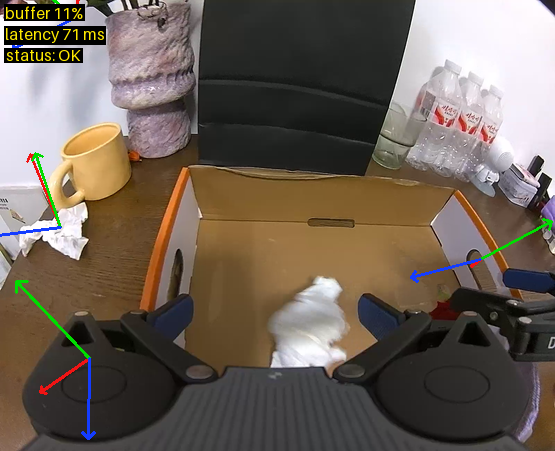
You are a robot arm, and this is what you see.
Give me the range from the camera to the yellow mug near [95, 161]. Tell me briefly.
Its depth is about 26.1 cm.
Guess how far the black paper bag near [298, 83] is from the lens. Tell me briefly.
About 29.0 cm.
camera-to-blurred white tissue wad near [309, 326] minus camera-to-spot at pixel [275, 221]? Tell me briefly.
I'd say -9.1 cm.
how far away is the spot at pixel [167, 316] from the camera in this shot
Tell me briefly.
Approximately 10.7 cm.
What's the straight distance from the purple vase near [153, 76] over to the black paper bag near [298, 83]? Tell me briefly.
Somewhere around 19.2 cm.
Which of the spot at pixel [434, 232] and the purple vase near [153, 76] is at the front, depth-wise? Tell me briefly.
The purple vase near [153, 76] is nearer the lens.
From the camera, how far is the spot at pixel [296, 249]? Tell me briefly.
Depth: 27.8 cm.
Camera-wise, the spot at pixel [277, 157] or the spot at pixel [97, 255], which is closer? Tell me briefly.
Closer: the spot at pixel [97, 255]
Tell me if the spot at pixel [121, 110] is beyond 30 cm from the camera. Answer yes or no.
yes
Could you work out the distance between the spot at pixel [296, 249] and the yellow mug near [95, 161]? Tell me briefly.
Just about 27.3 cm.
